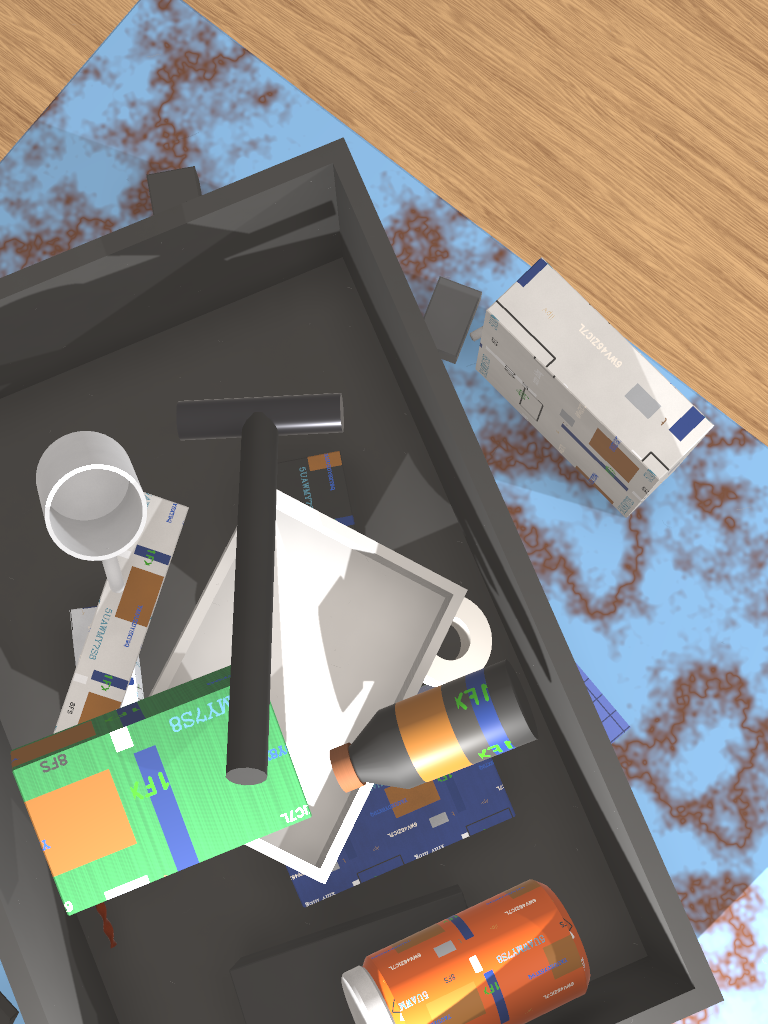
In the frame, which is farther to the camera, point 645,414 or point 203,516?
point 203,516

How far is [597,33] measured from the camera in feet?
7.326

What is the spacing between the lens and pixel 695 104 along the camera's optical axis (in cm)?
221.9

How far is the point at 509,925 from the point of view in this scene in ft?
3.879

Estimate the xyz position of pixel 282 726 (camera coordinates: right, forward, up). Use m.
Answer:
(-0.069, 1.242, -0.145)

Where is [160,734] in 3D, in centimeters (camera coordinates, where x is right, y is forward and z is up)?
(-13.8, 113.2, -13.7)

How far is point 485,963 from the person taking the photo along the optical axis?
46.00 inches

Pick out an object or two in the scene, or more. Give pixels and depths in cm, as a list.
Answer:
- block [451, 316]: 139.1 cm

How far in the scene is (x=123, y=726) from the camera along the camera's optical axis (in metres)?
1.129

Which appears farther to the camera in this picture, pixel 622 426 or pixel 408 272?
pixel 408 272

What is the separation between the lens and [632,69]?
7.303ft

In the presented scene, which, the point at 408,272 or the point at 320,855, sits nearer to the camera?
the point at 320,855

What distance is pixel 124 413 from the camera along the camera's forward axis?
140.2cm

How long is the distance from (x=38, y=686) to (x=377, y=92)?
1.094 metres

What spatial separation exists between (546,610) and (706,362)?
107.6 centimetres

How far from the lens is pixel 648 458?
3.995ft

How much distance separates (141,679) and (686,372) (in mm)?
1007

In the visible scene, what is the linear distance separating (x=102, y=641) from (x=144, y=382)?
0.245m
